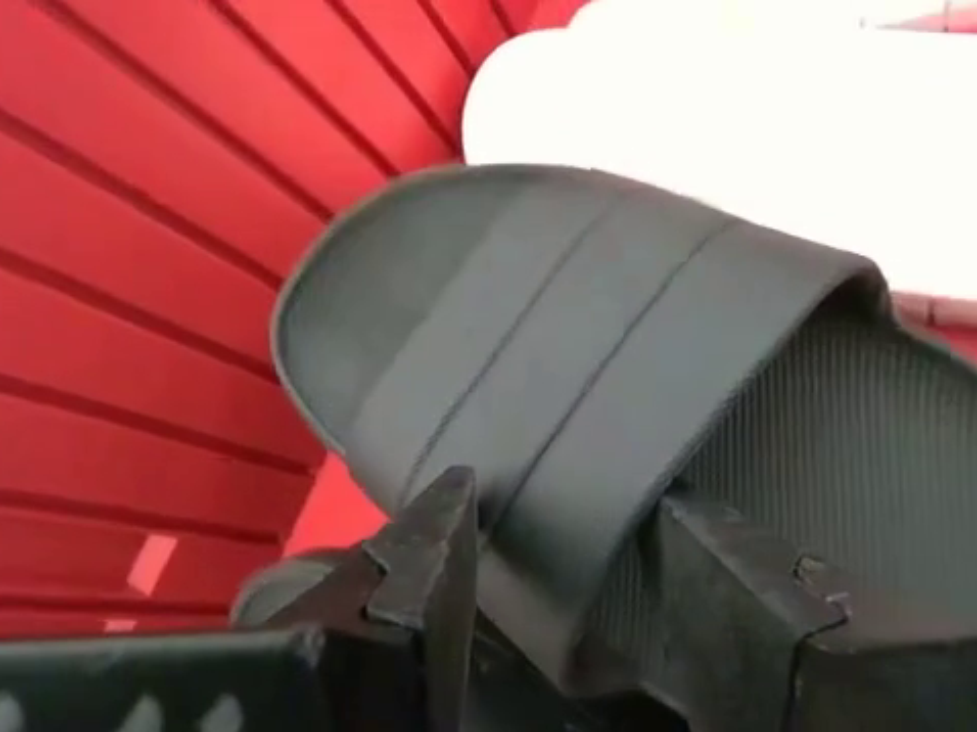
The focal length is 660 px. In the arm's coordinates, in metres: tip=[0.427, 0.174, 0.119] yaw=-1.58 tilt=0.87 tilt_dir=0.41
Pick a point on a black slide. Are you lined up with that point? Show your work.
Black slide: pixel (595, 350)
Spot straight below the gripper: (559, 490)
Error right in the picture ≈ 0.009 m
Error up in the picture ≈ 0.022 m
Picture right, in the arm's axes = (cos(yaw), sin(yaw)) = (cos(-1.58), sin(-1.58)) = (-0.009, -1.000)
Picture up, in the arm's axes = (-sin(yaw), cos(yaw)) = (1.000, -0.009)
Move = error right * picture right + error up * picture up = 0.009 * (-0.009, -1.000) + 0.022 * (1.000, -0.009) = (0.022, -0.009) m
New position = tip + move = (0.427, 0.174) + (0.022, -0.009) = (0.449, 0.165) m
Length of the move = sqrt(0.022^2 + (-0.009)^2) = 0.024 m
Lined up (within 0.02 m)? 0.024 >= 0.02, so no
